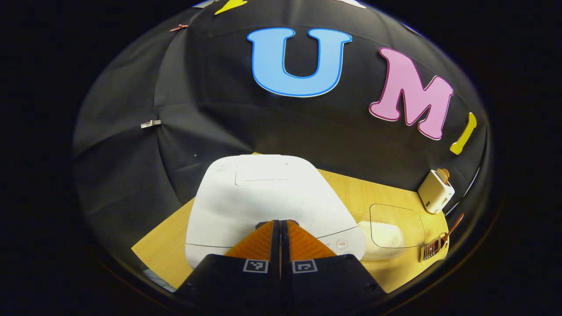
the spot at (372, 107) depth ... 345 millimeters.
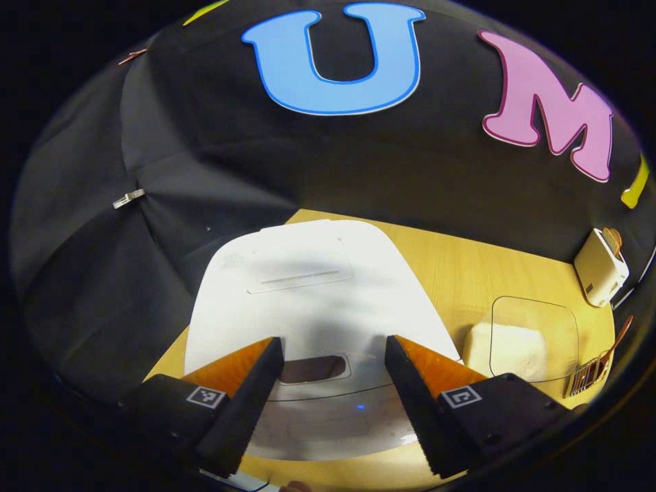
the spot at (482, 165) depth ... 317 millimeters.
